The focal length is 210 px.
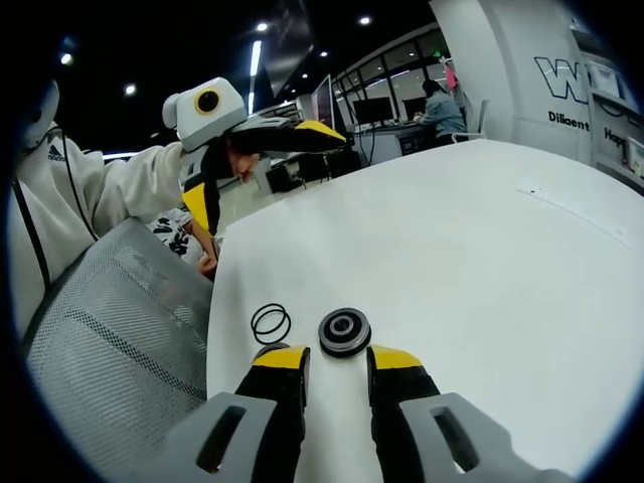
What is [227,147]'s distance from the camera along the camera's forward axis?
0.200 metres

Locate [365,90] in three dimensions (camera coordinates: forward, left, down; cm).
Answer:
(366.8, -75.4, -341.3)

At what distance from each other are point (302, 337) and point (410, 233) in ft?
0.631

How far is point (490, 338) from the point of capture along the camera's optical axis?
0.122 meters

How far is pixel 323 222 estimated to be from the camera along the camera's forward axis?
382 millimetres

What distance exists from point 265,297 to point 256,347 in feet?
0.246

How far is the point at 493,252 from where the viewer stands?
19.5 cm

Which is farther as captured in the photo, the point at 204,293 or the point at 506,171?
the point at 506,171

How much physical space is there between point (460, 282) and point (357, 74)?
511.1cm

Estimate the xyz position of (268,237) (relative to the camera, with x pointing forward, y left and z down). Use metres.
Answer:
(0.400, 0.122, -0.018)

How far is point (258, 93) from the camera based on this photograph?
362.7cm

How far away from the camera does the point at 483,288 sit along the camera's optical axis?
16.4 centimetres

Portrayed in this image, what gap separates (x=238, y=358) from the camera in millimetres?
178

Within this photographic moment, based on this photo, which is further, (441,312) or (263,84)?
(263,84)

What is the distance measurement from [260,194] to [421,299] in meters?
4.077

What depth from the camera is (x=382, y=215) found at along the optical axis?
0.342m

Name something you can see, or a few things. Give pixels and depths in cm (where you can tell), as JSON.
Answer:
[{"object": "rings", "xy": [270, 323]}, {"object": "wheel", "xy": [344, 331], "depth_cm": 15.6}]
